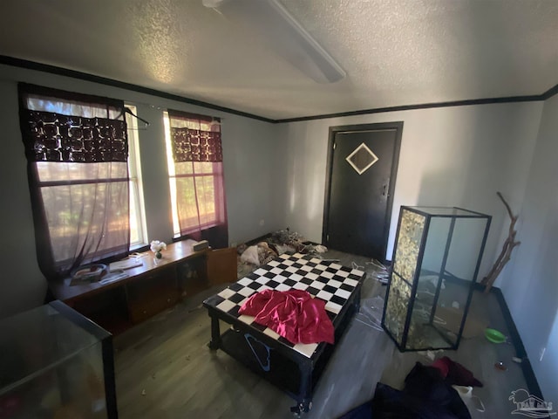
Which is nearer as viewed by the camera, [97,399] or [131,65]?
[97,399]

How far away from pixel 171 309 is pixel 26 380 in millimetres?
1531

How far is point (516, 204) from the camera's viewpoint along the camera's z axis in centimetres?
243

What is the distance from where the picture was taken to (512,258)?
7.80 ft

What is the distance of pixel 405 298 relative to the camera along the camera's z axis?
1701 mm

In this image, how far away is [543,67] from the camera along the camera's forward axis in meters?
1.59

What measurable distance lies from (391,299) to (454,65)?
73.6 inches

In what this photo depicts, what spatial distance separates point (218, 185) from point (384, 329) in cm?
249

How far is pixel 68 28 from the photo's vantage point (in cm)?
121

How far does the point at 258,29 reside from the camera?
1109 millimetres

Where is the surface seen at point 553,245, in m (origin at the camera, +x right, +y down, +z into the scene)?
(1.96, 0.26, 1.59)

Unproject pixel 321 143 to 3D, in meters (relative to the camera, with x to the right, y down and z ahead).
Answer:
(0.68, -1.07, 3.59)

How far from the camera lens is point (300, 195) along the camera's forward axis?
399 cm

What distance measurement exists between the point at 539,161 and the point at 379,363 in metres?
2.41

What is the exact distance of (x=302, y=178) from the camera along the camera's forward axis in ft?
12.7

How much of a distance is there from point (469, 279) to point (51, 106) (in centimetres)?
444

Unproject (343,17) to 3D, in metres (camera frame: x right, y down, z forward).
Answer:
(0.32, -0.94, 1.09)

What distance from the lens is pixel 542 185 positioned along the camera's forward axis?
196 centimetres

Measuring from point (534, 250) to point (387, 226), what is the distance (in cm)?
144

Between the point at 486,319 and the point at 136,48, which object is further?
the point at 486,319

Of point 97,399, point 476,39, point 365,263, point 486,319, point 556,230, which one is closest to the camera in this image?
point 97,399

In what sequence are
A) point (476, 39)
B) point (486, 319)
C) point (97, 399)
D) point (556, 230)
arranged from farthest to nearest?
point (486, 319) > point (556, 230) > point (476, 39) > point (97, 399)

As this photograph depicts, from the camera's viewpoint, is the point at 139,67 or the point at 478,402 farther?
the point at 139,67
